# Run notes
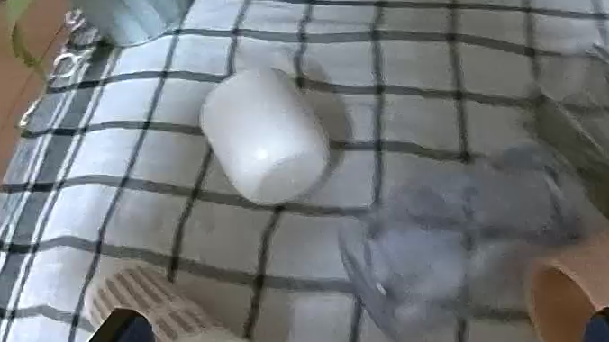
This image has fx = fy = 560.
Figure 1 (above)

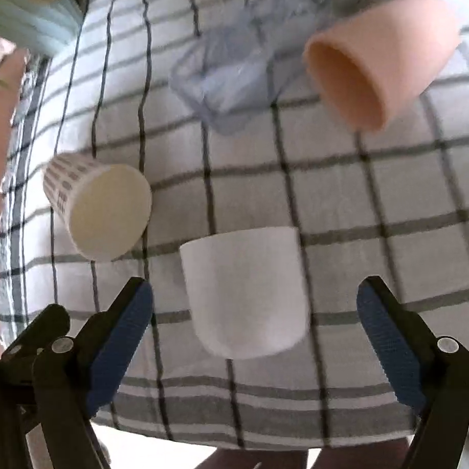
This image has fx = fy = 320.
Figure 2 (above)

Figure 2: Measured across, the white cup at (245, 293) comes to 0.064 metres.
